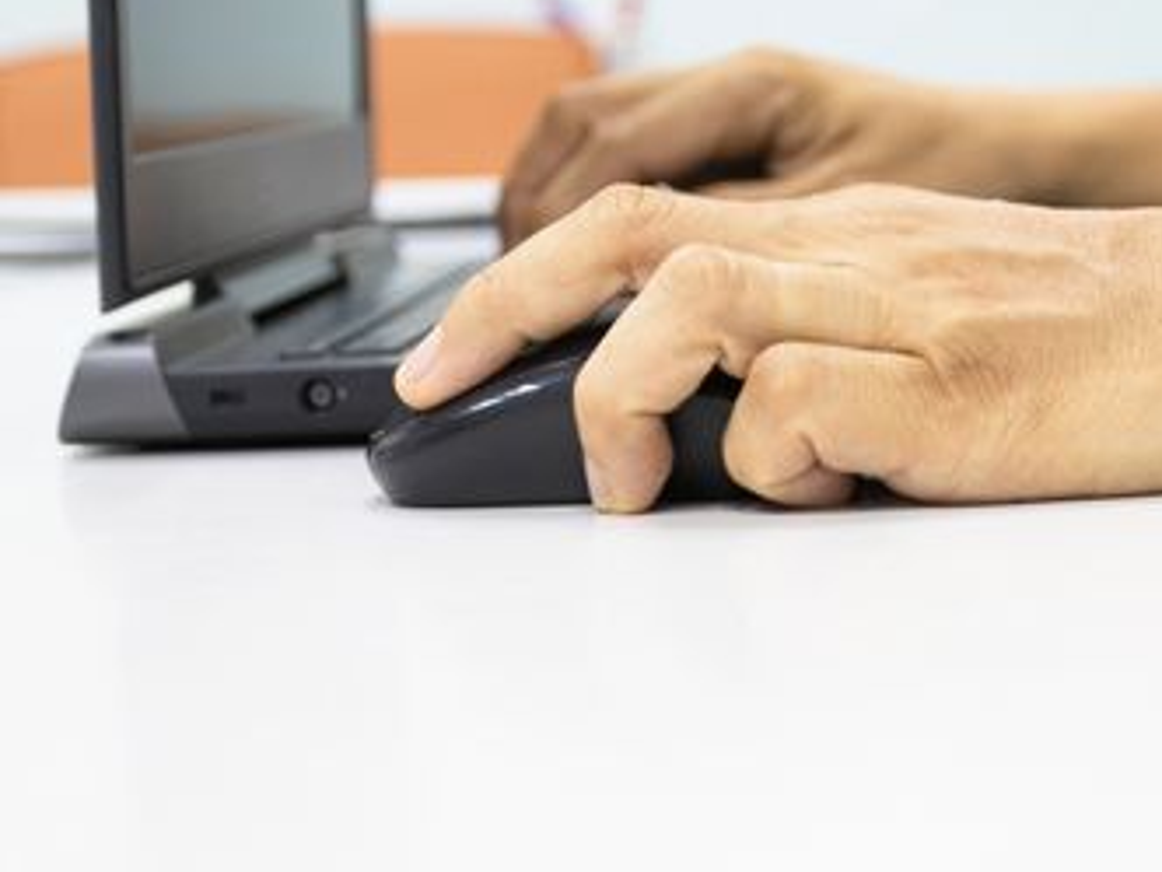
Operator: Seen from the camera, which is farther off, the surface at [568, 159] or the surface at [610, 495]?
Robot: the surface at [568, 159]
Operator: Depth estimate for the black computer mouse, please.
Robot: 24.8 inches
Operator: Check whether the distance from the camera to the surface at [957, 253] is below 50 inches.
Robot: yes
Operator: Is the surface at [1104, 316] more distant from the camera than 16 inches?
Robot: yes
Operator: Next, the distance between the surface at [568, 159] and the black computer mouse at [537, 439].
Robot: 11.9 inches
